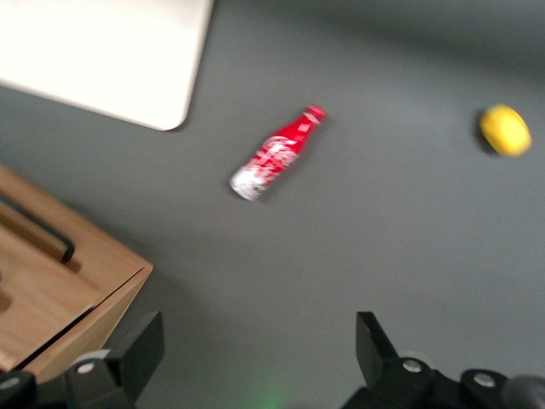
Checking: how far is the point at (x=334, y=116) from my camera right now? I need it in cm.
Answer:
Around 56 cm.
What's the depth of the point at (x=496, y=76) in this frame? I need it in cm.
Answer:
Around 53 cm.
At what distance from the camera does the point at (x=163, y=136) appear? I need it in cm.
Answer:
Around 58 cm.
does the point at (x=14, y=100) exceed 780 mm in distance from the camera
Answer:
No.
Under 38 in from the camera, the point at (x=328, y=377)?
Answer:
Yes.
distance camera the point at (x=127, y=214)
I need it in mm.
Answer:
Around 613 mm.
